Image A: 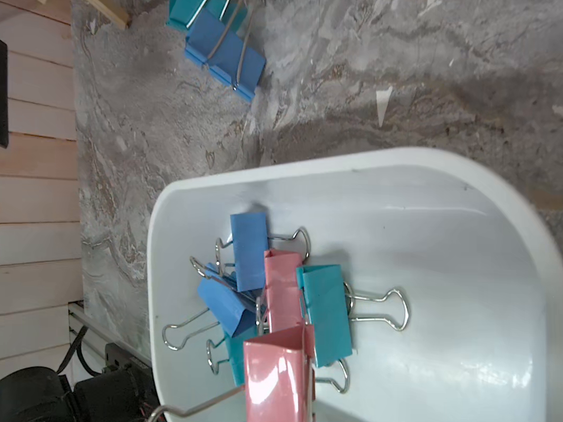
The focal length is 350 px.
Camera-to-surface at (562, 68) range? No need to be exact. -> 0.14m
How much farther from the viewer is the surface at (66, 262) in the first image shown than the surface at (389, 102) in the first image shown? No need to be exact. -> 0.48m
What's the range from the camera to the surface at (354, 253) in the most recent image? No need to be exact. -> 0.21m
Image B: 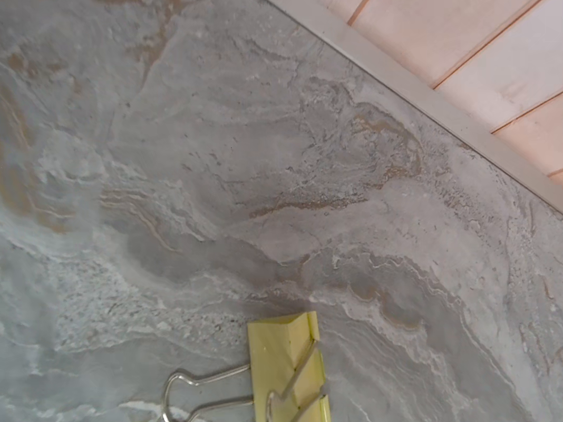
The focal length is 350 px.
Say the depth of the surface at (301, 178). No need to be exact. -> 0.18m
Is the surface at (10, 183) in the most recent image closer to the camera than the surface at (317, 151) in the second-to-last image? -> Yes
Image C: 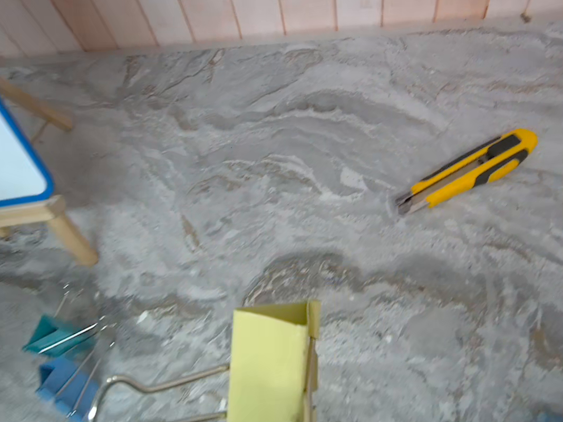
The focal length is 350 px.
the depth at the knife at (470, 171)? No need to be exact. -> 0.35m
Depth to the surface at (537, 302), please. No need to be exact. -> 0.29m
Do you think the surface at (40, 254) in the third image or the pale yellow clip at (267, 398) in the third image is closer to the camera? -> The pale yellow clip at (267, 398) in the third image
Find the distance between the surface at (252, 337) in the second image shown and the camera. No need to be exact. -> 0.15m
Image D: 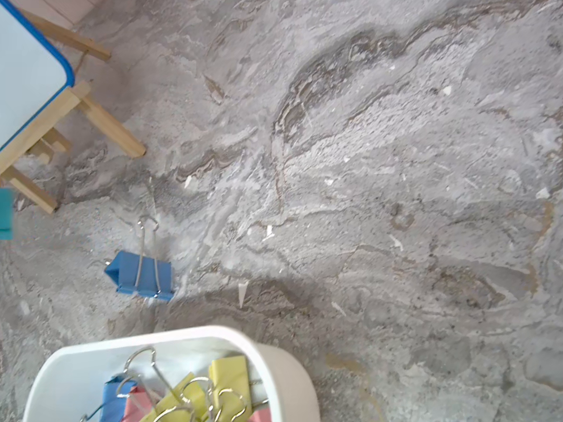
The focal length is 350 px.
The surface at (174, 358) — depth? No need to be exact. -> 0.28m
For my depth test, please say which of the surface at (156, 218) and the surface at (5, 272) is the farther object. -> The surface at (5, 272)
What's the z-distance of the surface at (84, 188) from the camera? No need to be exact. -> 0.48m
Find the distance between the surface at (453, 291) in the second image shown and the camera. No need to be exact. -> 0.21m
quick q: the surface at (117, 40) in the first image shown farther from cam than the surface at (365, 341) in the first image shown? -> Yes
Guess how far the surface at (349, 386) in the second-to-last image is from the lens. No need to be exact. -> 0.29m
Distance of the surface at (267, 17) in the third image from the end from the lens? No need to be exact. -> 0.20m
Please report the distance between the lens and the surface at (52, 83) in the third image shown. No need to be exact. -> 0.61m
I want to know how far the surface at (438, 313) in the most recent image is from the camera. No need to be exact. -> 0.19m
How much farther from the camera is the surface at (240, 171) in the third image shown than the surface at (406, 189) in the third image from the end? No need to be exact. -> 0.22m
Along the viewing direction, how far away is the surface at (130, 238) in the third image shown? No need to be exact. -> 0.42m
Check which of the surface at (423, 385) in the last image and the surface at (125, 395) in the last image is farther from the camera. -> The surface at (125, 395) in the last image
